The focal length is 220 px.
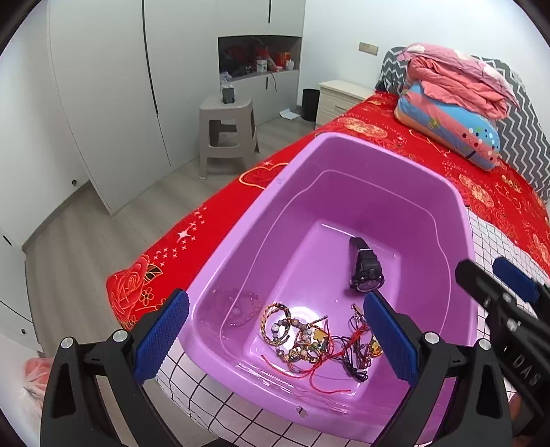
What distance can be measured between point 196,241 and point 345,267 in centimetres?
28.4

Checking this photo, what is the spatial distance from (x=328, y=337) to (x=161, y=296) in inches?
11.05

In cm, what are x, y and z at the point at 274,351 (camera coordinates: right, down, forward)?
(-0.1, 18.5, 27.8)

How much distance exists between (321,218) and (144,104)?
117.5cm

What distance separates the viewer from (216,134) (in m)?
1.326

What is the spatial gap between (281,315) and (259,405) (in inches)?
8.47

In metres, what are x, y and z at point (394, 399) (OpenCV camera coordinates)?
(0.135, 0.197, 0.157)

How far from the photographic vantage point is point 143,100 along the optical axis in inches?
36.07

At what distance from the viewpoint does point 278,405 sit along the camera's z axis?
0.327 ft

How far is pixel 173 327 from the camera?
0.087 m

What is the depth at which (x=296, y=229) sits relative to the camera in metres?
0.339

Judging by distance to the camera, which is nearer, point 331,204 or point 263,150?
point 331,204

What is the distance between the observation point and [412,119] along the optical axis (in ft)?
2.733

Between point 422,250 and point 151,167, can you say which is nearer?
point 422,250

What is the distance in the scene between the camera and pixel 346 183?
365 mm

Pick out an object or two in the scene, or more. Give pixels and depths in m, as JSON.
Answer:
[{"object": "nightstand", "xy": [342, 97], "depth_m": 1.440}, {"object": "black wristwatch", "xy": [366, 269], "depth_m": 0.306}, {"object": "grey stool", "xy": [226, 133], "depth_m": 1.398}, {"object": "black bin", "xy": [310, 104], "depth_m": 1.832}, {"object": "purple plastic tub", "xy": [347, 151], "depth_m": 0.328}, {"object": "red flowered bedspread", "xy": [454, 162], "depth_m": 0.738}]

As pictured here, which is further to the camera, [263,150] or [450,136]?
[263,150]

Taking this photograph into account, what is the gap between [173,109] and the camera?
111.1cm
